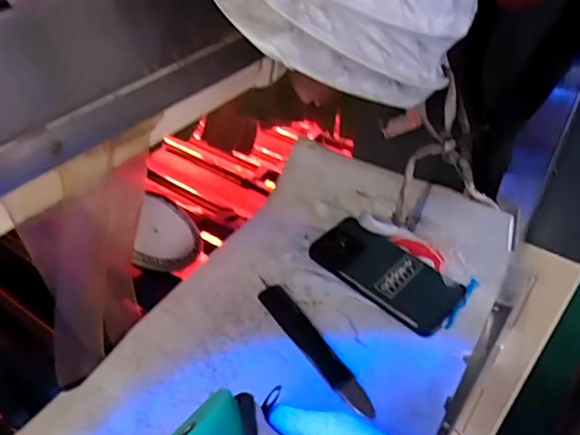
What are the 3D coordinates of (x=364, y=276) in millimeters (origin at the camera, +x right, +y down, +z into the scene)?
(80, 63, 582)

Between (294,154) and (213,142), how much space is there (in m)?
0.191

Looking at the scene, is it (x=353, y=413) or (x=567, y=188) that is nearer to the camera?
(x=353, y=413)

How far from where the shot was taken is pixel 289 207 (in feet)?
2.189

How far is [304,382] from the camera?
497 mm

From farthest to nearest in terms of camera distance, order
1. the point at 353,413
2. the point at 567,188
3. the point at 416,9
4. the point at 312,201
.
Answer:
the point at 312,201
the point at 567,188
the point at 353,413
the point at 416,9

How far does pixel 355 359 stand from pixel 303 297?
0.089 meters

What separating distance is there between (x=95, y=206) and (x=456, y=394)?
1.201 ft

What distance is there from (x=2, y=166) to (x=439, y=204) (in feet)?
1.468

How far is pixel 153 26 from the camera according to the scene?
16.71 inches

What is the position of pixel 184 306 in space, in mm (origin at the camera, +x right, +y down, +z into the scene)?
(-109, 92, 559)

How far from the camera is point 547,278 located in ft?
2.046

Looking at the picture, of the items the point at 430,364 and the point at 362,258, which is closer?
the point at 430,364

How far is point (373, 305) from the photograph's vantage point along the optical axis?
1.857 ft

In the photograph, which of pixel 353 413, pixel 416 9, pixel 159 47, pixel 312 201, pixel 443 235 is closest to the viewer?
pixel 416 9

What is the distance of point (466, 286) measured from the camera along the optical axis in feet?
1.881

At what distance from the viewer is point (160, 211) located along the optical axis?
2.146 feet

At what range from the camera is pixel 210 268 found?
0.598 m

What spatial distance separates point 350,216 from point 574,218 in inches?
9.64

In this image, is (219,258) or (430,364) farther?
(219,258)

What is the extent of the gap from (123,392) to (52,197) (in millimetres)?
200

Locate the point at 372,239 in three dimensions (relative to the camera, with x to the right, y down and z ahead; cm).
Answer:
(9.4, 2.5, 61.9)
